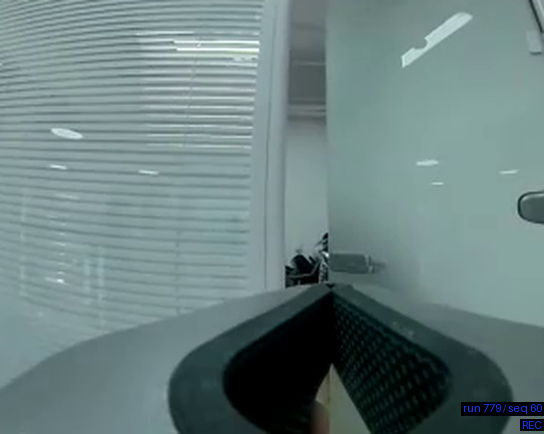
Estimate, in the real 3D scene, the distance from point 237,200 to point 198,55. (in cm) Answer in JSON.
{"result_cm": 33.5}
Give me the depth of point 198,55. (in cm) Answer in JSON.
{"result_cm": 55.4}
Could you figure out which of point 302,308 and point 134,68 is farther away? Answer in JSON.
{"result": "point 134,68"}
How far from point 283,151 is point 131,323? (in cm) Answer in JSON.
{"result_cm": 48.5}
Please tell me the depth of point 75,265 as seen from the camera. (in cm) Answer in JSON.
{"result_cm": 58.8}
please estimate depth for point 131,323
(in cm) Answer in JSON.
{"result_cm": 58.8}
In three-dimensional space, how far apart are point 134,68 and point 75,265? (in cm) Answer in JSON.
{"result_cm": 45.7}
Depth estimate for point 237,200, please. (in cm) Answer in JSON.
{"result_cm": 55.8}
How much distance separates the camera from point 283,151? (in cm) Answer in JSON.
{"result_cm": 55.6}
